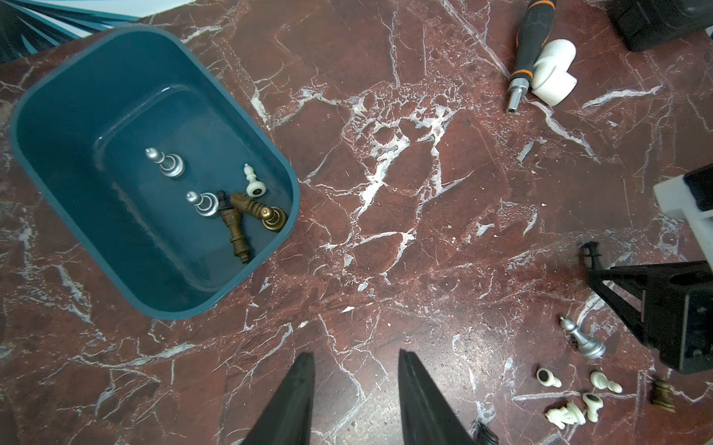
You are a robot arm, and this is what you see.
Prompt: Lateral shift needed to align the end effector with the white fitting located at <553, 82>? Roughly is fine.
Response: Should be 24 cm to the right.

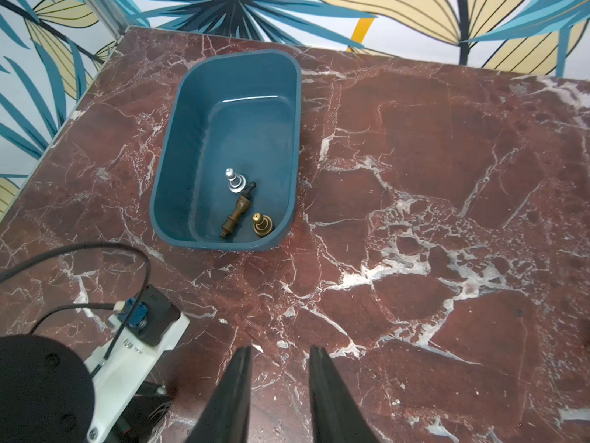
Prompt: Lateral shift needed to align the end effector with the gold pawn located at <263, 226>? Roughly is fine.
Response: Should be 2 cm to the left.

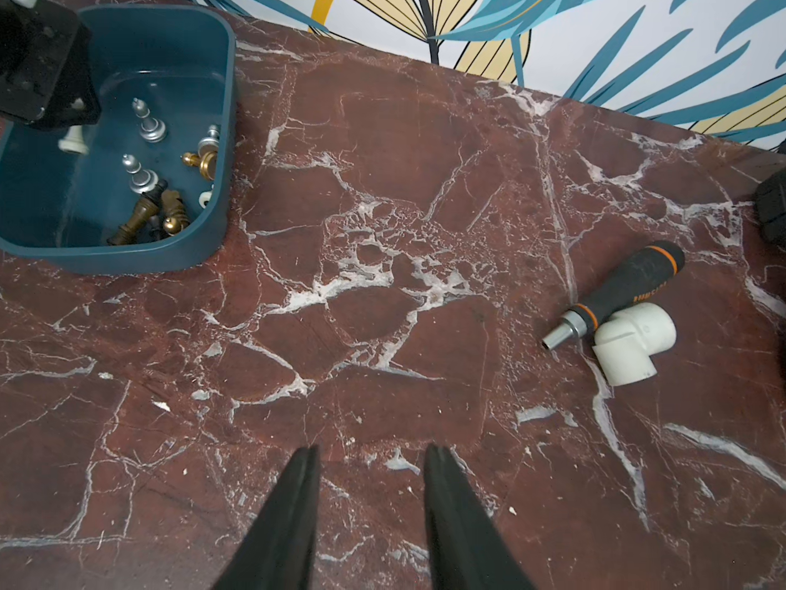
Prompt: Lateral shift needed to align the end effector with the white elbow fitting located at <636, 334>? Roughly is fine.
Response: Should be 21 cm to the right.

